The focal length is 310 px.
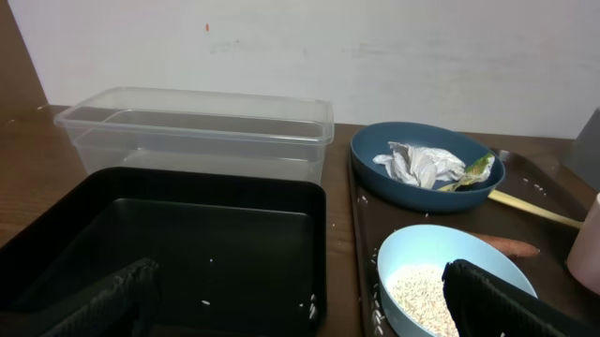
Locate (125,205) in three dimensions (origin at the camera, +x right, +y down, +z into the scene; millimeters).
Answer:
(-213, 44, 365)

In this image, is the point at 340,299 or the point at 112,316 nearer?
the point at 112,316

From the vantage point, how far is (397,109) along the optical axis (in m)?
0.60

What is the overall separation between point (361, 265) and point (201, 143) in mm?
216

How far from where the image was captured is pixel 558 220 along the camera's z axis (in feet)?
1.20

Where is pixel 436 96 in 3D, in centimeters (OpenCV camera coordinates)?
(25.9, -13.9, 58.7)

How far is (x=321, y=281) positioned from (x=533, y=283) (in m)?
0.21

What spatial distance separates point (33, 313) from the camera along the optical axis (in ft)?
0.80

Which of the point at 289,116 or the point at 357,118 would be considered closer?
the point at 289,116

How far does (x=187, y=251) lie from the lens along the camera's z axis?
0.31 m

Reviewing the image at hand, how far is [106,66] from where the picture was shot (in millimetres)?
583

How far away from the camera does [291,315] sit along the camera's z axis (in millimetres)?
254

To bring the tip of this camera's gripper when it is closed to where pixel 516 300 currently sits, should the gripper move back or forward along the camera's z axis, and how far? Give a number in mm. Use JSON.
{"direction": "back", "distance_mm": 28}

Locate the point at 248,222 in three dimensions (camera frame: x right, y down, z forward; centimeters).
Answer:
(-6.1, 6.1, 34.8)

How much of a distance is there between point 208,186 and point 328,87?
32.8cm

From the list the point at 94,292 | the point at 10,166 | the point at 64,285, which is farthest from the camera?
the point at 10,166

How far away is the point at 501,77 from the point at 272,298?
57.0 centimetres

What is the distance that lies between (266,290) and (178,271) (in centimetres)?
8.7

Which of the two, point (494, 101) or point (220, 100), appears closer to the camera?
point (220, 100)

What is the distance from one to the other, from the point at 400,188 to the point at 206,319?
0.24 m

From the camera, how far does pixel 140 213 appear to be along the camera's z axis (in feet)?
1.16

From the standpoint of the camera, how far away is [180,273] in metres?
0.28

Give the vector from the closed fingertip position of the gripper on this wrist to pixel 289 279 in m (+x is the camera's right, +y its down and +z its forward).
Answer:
(-0.011, 0.070, 0.190)

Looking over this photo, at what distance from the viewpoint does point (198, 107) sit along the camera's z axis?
1.492ft

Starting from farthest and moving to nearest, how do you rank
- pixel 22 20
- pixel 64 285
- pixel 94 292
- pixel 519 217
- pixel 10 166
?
pixel 22 20
pixel 10 166
pixel 519 217
pixel 64 285
pixel 94 292

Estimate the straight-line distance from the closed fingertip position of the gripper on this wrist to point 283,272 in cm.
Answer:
20.7

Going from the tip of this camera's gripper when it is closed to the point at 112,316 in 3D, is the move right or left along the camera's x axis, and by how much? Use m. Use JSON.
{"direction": "left", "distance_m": 0.044}
